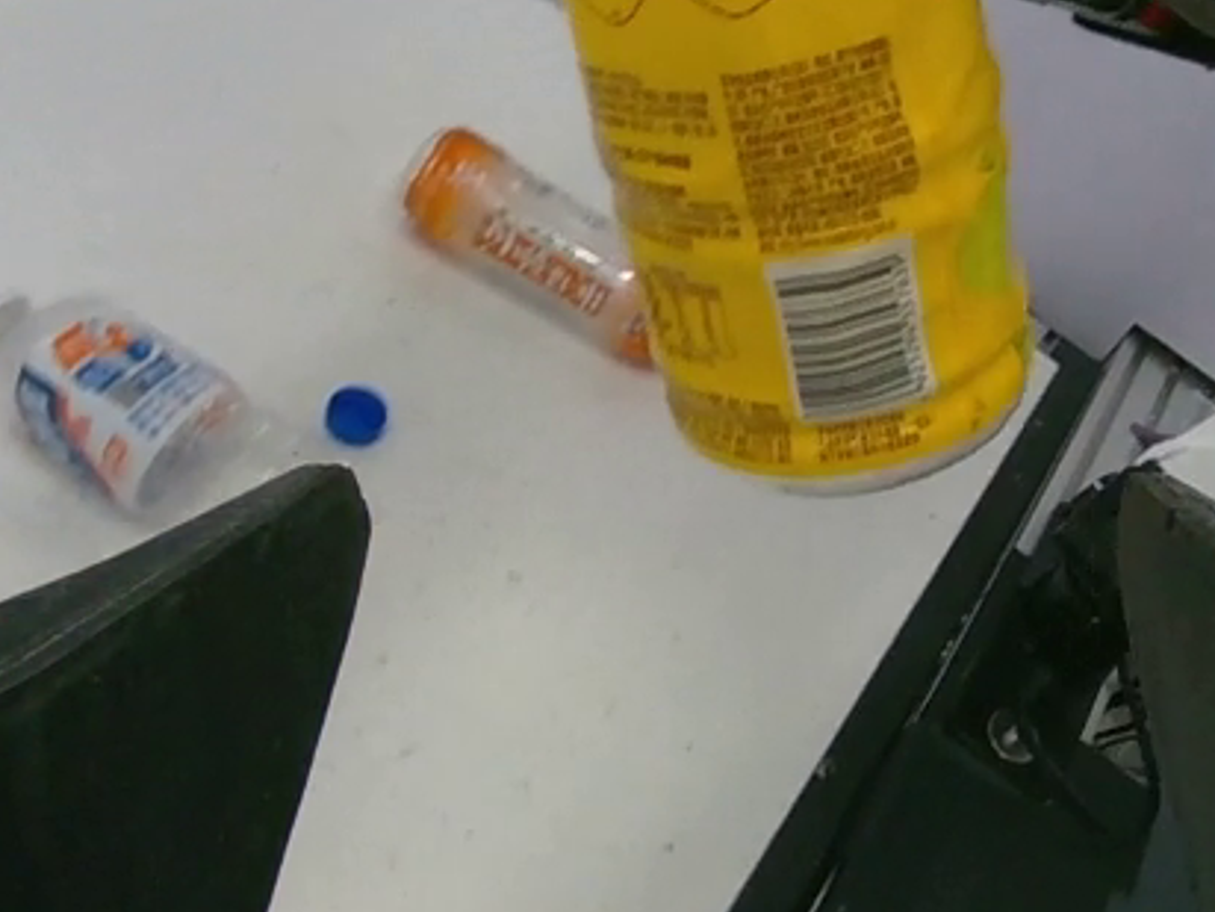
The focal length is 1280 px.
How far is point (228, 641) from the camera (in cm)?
11.4
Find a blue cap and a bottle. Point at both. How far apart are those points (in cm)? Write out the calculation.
Blue cap: pixel (358, 408), depth ≈ 65.4 cm
Bottle: pixel (496, 216), depth ≈ 72.3 cm
Difference in the image plane ≈ 11.9 cm
Depth difference = 72.3 - 65.4 = 6.9 cm
Straight-line distance = sqrt(difference in the image plane^2 + depth difference^2) = sqrt(11.9^2 + 6.9^2) = 13.8 cm
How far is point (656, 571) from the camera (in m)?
0.673
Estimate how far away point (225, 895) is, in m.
0.114
